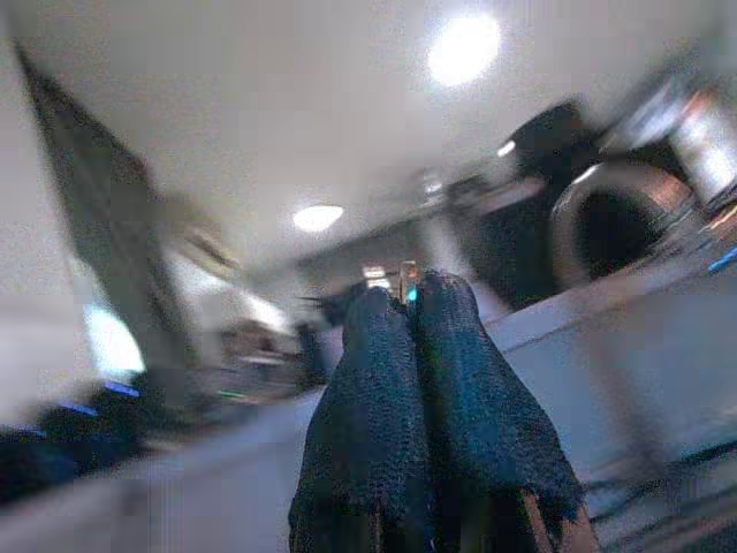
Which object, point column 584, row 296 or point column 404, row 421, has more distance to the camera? point column 584, row 296
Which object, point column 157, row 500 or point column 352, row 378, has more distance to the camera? point column 157, row 500
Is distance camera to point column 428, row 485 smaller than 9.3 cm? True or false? true
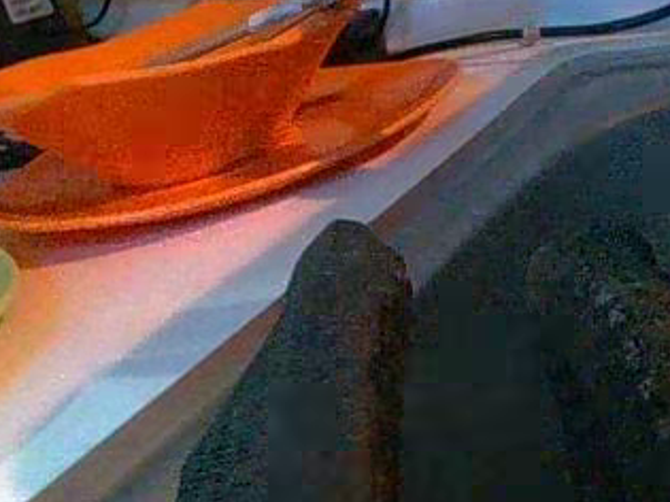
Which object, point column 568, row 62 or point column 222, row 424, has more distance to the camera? point column 568, row 62
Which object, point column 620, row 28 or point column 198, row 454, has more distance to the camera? point column 620, row 28
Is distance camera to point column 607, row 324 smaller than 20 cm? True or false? true
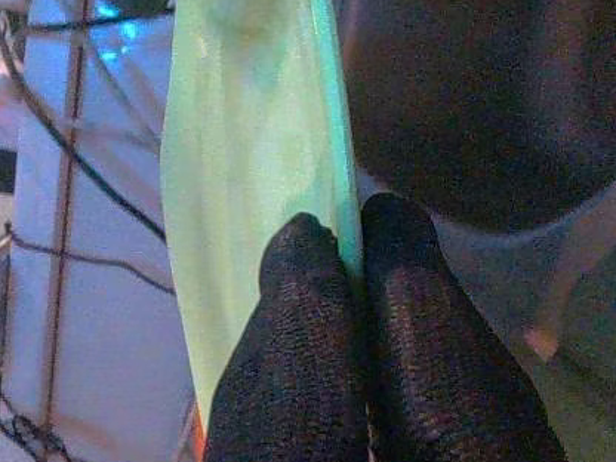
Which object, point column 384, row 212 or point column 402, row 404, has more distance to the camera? point column 384, row 212
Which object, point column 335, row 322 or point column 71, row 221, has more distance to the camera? point column 71, row 221
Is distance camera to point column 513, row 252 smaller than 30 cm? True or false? true
